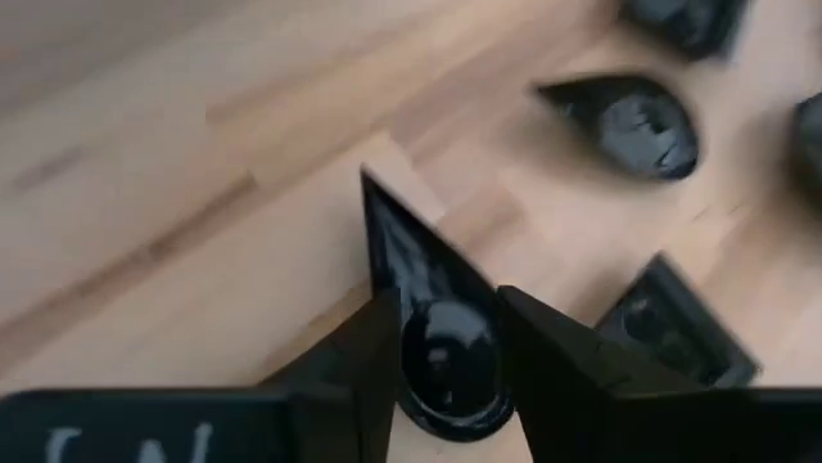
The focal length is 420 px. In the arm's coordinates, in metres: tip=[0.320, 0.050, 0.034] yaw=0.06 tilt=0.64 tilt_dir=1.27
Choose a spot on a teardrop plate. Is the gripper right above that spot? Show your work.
Teardrop plate: pixel (437, 354)
Where the gripper would land: (437, 311)
Error right in the picture ≈ -0.001 m
Error up in the picture ≈ -0.013 m
Picture right, in the arm's axes = (cos(yaw), sin(yaw)) = (cos(0.06), sin(0.06)) = (0.998, 0.060)
Picture up, in the arm's axes = (-sin(yaw), cos(yaw)) = (-0.060, 0.998)
Move = error right · picture right + error up · picture up = -0.001 · (0.998, 0.060) + (-0.013) · (-0.060, 0.998) = (0.000, -0.013) m
Goal = tip + move = (0.320, 0.050) + (0.000, -0.013) = (0.320, 0.037) m
Distance to move = √(0.000² + (-0.013)²) = 0.013 m
Lined up (within 0.02 m)? 0.013 < 0.02, so yes
